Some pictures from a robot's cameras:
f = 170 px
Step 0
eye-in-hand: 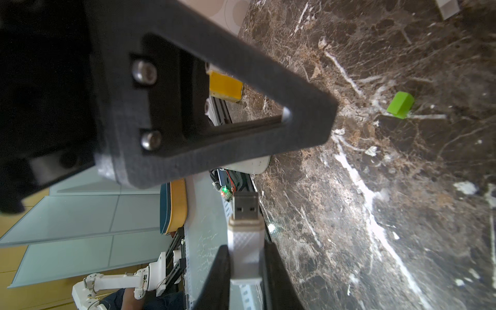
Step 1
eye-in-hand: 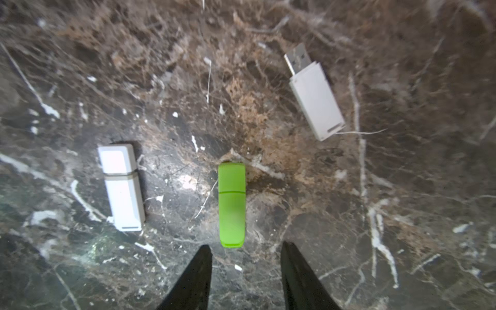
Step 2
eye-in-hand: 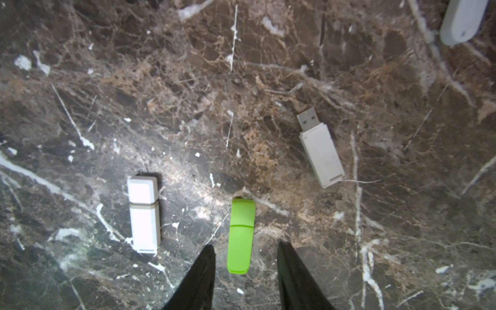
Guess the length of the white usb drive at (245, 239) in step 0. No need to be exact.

2 inches

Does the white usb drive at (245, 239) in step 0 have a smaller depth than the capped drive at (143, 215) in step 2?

yes

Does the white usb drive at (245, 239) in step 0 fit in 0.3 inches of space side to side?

no

